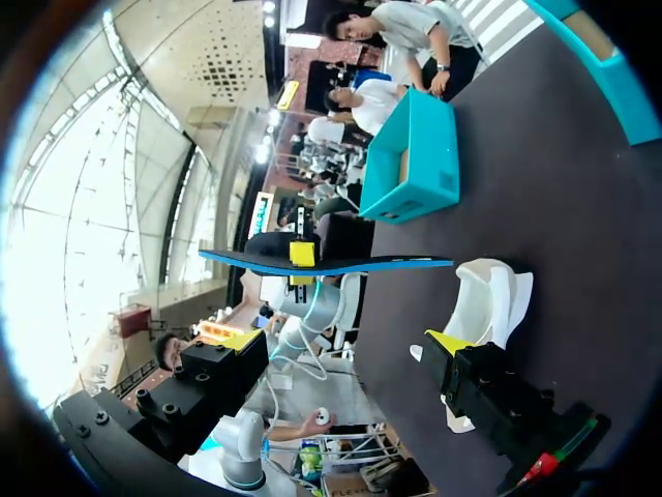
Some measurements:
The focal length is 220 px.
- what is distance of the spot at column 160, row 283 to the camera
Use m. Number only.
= 4.359
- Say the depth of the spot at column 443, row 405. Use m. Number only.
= 0.345
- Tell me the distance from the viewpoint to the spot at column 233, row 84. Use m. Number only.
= 4.079
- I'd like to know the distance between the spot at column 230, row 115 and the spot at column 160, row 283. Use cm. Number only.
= 520.2
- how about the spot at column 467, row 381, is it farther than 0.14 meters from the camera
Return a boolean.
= False
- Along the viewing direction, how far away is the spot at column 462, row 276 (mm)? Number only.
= 265
